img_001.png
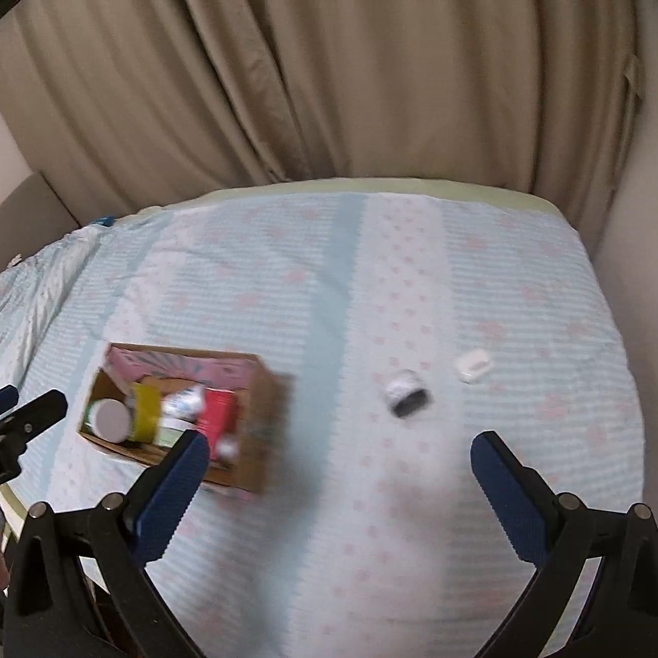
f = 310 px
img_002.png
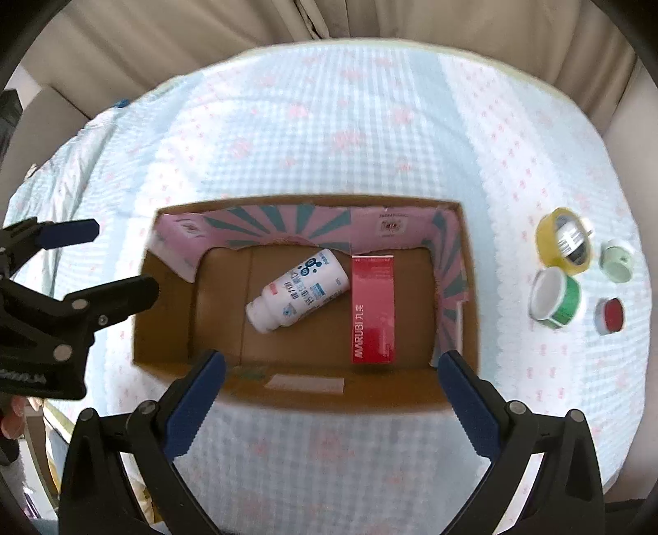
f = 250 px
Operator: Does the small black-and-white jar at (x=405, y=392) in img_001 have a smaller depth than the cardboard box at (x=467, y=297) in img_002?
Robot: no
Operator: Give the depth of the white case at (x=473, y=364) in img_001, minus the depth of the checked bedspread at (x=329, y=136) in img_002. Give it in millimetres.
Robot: 85 millimeters
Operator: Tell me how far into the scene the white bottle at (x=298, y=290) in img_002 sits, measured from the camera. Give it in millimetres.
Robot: 220 millimeters
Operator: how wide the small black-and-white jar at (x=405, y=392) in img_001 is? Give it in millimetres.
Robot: 51 millimeters
